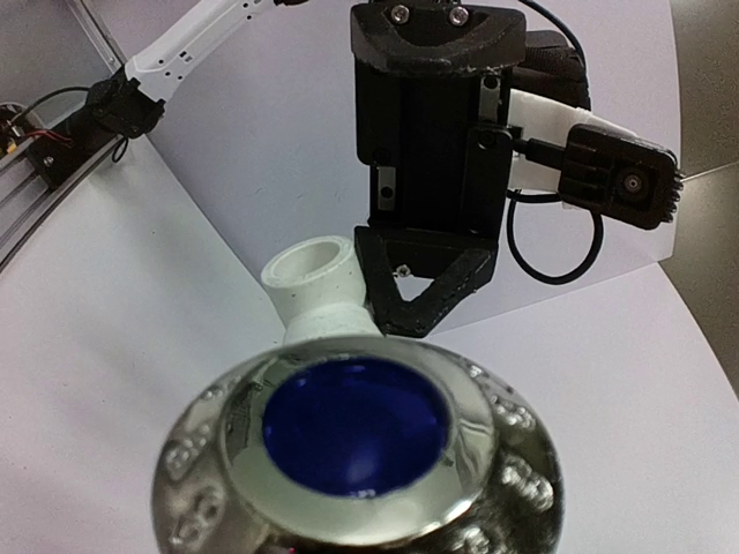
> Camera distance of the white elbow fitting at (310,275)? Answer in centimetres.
12.6 cm.
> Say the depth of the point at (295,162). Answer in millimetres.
685 mm.
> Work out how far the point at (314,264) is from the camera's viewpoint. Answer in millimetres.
135 mm.
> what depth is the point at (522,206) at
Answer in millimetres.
759 mm.
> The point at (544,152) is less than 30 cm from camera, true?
Yes.
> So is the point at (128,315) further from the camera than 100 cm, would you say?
No.
